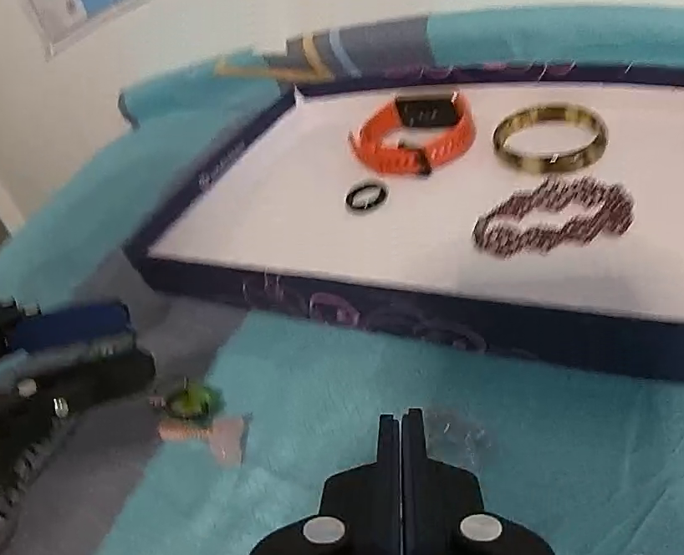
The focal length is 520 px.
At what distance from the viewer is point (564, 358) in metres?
0.156

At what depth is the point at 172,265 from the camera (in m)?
0.246

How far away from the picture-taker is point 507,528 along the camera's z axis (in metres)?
0.074

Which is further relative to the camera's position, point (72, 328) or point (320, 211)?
point (320, 211)

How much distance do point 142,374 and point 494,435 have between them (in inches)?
4.96

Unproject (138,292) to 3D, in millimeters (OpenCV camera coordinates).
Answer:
(-123, 8, 292)

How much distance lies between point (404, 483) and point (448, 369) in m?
0.090

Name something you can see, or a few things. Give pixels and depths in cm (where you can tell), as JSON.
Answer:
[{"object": "purple beaded bracelet", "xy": [553, 222]}, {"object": "black ring", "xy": [365, 197]}, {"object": "clear bead bracelet", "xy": [458, 437]}, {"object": "orange watch", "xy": [415, 132]}, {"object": "gold bangle", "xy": [548, 139]}, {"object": "dark blue tray", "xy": [558, 331], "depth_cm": 14.7}]

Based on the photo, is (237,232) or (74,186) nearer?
(237,232)

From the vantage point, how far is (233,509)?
0.543 ft

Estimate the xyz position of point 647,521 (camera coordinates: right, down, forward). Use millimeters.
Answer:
(84, 68, 112)

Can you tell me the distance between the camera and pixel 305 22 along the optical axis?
1.420 feet

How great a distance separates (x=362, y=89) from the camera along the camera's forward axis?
0.342 metres

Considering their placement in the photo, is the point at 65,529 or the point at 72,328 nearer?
the point at 65,529

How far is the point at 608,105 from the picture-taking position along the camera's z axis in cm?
25.4

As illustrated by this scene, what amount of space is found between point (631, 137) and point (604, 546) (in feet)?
0.683

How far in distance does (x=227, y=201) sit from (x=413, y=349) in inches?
7.05

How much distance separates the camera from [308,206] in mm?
289
